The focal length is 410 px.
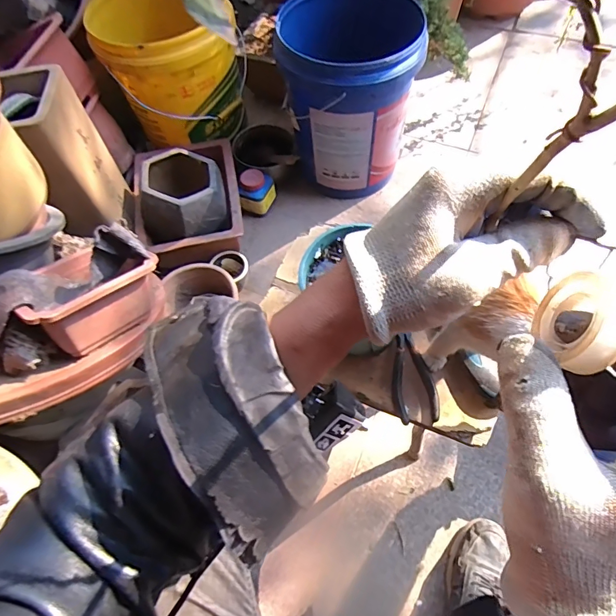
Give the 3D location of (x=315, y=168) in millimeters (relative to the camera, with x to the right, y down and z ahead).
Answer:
(19, -346, 1021)

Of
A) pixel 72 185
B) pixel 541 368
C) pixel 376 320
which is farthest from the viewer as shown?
pixel 72 185

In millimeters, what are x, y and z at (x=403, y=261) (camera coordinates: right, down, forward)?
(47, -23, 200)

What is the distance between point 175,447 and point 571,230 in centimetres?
22.9

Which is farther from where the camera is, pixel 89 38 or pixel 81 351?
pixel 89 38

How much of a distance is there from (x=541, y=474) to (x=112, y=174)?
880 millimetres

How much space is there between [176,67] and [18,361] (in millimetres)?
638

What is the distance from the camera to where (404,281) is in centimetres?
20.0

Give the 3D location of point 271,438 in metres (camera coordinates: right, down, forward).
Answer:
(-0.018, 0.067, 0.215)

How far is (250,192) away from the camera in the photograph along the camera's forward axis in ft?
3.285

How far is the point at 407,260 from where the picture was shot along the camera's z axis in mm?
199

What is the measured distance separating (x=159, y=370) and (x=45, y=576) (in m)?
0.116

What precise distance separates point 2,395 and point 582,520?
63.5 centimetres

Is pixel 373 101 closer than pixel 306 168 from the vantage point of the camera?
Yes

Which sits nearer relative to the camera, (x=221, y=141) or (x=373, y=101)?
(x=373, y=101)

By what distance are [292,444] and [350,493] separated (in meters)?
0.611

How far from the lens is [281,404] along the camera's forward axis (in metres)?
0.218

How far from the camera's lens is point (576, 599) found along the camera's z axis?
0.172 metres

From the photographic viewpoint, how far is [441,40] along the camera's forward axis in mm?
1043

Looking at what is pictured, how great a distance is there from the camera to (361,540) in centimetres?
72.5

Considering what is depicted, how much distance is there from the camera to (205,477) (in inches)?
8.45

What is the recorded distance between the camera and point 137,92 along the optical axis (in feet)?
2.893

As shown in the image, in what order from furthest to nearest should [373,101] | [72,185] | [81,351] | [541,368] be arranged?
[373,101]
[72,185]
[81,351]
[541,368]
